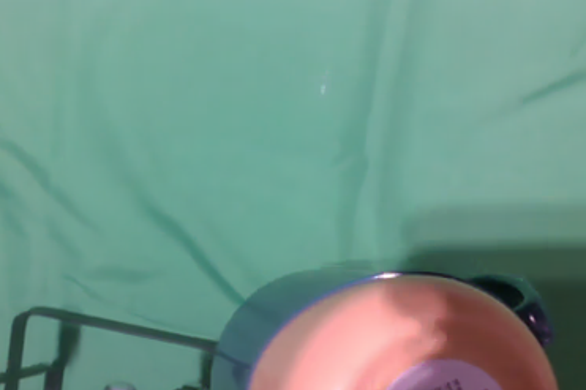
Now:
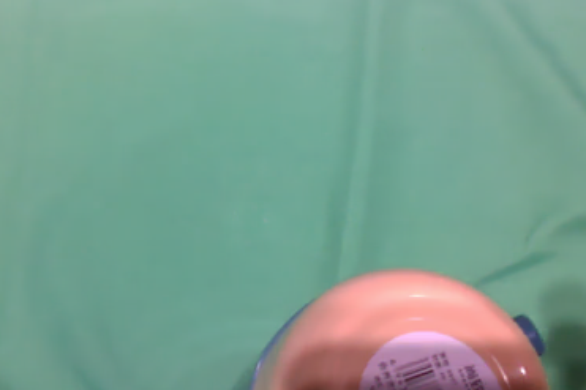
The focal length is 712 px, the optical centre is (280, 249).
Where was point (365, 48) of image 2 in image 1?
out of view
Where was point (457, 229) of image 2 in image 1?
[502, 45]
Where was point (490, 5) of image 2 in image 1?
out of view
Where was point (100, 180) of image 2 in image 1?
out of view
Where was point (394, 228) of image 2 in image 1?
[436, 43]
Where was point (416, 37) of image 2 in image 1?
out of view
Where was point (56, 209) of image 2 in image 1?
[103, 23]
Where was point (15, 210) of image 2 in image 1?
[65, 24]
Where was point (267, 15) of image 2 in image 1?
out of view
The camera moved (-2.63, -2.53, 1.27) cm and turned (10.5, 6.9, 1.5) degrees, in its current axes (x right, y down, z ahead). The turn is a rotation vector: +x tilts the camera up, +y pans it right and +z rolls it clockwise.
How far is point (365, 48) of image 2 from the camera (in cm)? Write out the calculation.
Same point in image 1: out of view, so can't triangulate
Depth ≈ 36.5 cm
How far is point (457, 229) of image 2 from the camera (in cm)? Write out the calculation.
Same point in image 1: (502, 45)
Lens distortion: small
With the camera's turn undone = (502, 45) rotated by (-10.5, -6.9, -1.5) degrees = (401, 180)
Parallax in x = 401 - 457 = -56 px
Pixels from centre = 401 - 280 = 121 px
Depth = (focal length * move right - pixels from centre * move ahead) / parallax = (712 * (-2.63) - 121 * 1.27) / (-56) = (-1872.56 - 153.67) / (-56) = -2026.23 / (-56) = 36.2 cm
